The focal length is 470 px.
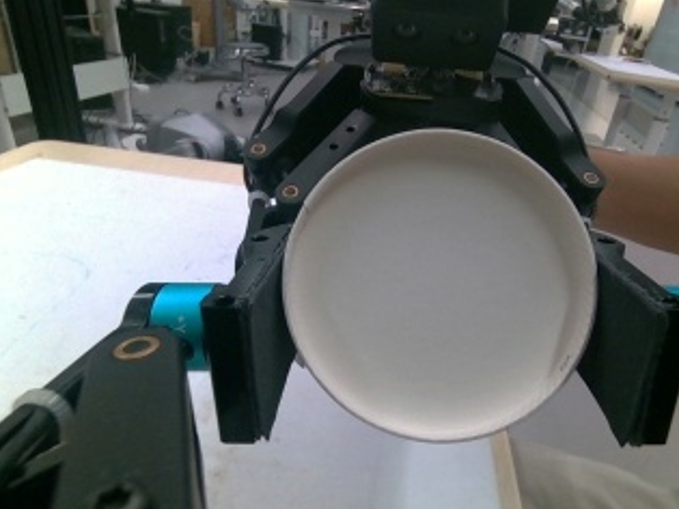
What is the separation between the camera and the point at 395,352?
0.078 meters

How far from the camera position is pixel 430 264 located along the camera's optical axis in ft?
0.261

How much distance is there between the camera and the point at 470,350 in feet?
0.253

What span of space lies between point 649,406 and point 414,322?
0.123ft

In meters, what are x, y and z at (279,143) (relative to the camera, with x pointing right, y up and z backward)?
(-0.019, 0.036, -0.156)

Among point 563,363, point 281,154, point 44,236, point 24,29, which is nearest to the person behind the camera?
point 563,363

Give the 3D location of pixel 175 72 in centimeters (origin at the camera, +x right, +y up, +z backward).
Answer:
(-117.3, 131.9, -350.5)

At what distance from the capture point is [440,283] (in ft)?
0.259

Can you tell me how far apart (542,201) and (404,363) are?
3.6cm

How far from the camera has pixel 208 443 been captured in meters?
0.256

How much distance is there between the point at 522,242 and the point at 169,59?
3.769 metres

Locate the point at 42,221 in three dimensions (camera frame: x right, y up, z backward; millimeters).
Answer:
(-269, 30, -452)

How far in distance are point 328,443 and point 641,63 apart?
381.5cm

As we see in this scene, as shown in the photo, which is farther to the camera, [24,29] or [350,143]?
[24,29]

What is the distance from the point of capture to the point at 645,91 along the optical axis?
116.29 inches

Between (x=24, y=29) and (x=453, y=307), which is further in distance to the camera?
(x=24, y=29)

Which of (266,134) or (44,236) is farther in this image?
(44,236)

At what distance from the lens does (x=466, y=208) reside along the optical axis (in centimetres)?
7.9

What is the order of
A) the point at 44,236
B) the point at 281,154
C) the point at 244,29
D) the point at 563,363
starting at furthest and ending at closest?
the point at 244,29 → the point at 44,236 → the point at 281,154 → the point at 563,363

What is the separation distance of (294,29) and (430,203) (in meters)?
4.431

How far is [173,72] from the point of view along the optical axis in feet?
11.402

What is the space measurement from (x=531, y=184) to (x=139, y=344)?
0.216 feet

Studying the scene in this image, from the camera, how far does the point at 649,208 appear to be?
28.7 centimetres
